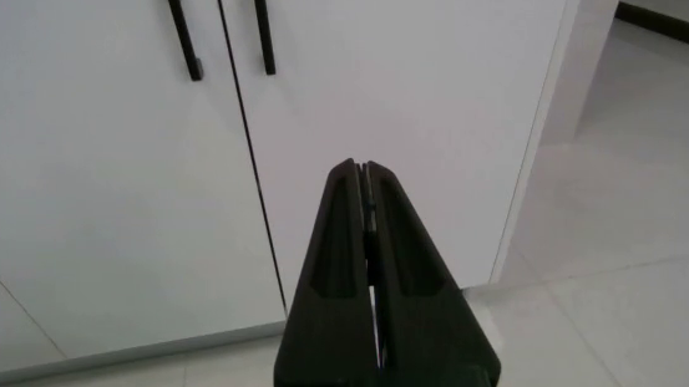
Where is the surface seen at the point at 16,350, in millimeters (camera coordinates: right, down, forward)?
(-603, 289, 730)

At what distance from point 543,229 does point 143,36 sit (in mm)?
916

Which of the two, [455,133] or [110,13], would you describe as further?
[455,133]

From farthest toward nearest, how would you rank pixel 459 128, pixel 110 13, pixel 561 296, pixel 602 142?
pixel 602 142
pixel 561 296
pixel 459 128
pixel 110 13

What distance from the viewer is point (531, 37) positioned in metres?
0.52

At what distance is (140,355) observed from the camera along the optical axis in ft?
2.52

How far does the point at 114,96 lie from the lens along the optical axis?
0.47 metres

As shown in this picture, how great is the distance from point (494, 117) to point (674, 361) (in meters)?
0.58

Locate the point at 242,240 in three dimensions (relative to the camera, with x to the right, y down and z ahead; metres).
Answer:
(-0.167, 0.077, 0.658)

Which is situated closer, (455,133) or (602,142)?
(455,133)

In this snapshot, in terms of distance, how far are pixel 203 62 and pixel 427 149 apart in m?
0.34

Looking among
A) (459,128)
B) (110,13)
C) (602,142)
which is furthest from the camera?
(602,142)

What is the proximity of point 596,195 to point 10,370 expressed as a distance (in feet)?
4.44

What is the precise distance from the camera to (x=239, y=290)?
0.73 meters

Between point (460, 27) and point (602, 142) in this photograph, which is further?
point (602, 142)

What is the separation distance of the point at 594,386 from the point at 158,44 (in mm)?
863

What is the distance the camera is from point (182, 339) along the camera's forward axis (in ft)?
2.61

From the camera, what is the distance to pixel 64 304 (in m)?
0.67

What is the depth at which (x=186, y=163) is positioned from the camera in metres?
0.54

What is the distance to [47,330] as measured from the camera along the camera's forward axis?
70.6 cm

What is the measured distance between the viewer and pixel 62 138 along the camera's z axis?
19.07 inches

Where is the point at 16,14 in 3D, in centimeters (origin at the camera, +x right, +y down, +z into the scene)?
(-33.1, -18.2, 39.3)

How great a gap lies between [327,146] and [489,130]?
244 millimetres
